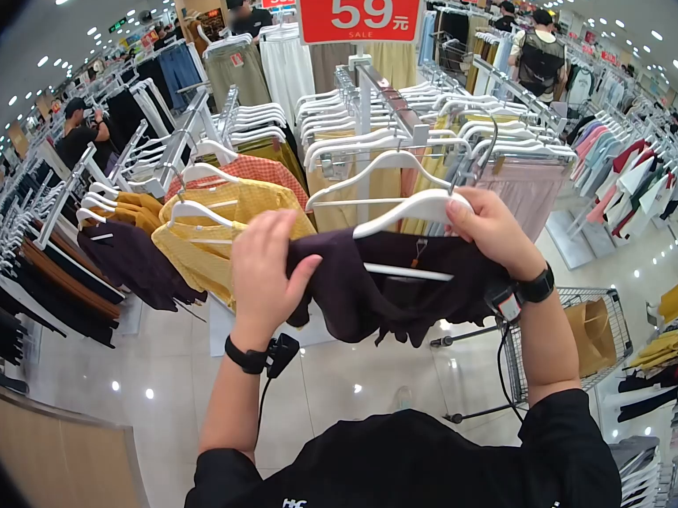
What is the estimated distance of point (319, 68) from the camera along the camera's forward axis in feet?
5.670

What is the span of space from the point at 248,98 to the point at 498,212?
2.089m

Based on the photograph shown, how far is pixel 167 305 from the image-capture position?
1.030 m

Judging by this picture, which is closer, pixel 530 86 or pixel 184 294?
pixel 184 294

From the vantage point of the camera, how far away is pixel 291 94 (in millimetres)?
1884

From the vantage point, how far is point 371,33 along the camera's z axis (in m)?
0.471

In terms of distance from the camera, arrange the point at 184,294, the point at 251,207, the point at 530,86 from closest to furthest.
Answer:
the point at 251,207, the point at 184,294, the point at 530,86

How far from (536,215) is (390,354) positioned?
109.8 centimetres

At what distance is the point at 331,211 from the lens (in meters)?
1.169

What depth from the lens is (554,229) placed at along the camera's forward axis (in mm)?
1826

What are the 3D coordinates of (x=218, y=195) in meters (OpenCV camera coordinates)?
(-0.299, -0.142, 0.609)

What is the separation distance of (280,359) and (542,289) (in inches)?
14.31

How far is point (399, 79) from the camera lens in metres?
1.820

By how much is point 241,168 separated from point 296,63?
5.161 feet

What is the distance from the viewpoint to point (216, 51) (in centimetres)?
140.5

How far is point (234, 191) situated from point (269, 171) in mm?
118

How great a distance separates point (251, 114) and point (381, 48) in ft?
4.439

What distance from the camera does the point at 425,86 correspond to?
3.218ft

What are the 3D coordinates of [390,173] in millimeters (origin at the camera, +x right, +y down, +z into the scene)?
(196, -313, 1002)

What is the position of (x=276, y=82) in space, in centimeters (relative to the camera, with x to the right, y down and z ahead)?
(-50.4, -132.7, 175.3)

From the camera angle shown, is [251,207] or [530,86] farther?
[530,86]

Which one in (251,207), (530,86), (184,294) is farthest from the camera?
(530,86)

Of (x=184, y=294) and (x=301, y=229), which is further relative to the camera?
(x=184, y=294)
